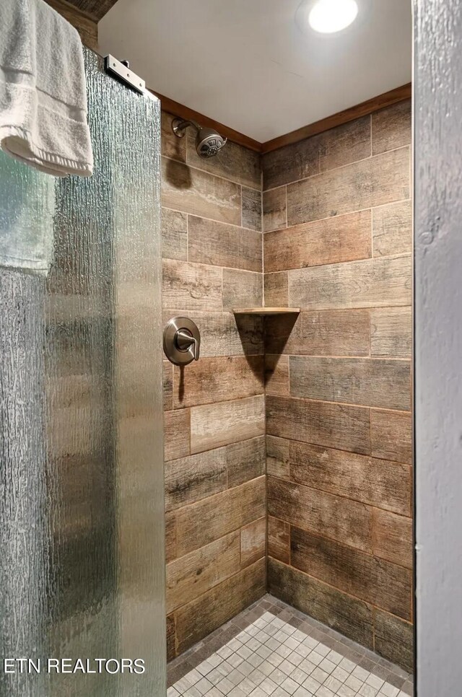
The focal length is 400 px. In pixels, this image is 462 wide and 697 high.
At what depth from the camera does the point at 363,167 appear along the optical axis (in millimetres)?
1682

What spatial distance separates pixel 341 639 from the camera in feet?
5.63

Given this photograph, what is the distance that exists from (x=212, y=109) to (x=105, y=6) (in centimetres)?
70

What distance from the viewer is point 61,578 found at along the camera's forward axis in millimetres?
860

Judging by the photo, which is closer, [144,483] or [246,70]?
[144,483]

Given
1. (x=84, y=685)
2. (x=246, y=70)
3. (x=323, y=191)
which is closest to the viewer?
(x=84, y=685)

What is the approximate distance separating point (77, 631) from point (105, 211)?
960 mm

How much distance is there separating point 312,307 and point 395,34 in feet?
3.30

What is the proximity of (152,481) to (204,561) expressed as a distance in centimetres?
93

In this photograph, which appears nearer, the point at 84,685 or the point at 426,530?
the point at 426,530

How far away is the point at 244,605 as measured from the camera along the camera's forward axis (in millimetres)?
1918

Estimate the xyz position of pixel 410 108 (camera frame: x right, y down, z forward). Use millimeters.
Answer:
(687, -920, 1527)

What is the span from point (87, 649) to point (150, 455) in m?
0.44

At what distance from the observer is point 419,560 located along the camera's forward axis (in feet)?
0.86

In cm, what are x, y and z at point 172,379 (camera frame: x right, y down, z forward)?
(-24, 13, 163)

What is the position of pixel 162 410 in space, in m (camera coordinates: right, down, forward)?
(-0.18, 0.17, 1.08)

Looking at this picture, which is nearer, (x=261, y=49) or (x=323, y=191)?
(x=261, y=49)

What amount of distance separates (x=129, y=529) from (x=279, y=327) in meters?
1.24

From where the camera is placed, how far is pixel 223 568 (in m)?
1.83

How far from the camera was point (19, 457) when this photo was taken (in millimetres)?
802

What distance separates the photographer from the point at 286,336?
6.42 ft

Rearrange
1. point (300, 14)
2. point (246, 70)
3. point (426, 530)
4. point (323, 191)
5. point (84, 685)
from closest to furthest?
point (426, 530)
point (84, 685)
point (300, 14)
point (246, 70)
point (323, 191)

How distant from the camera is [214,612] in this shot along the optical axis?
1.78 m
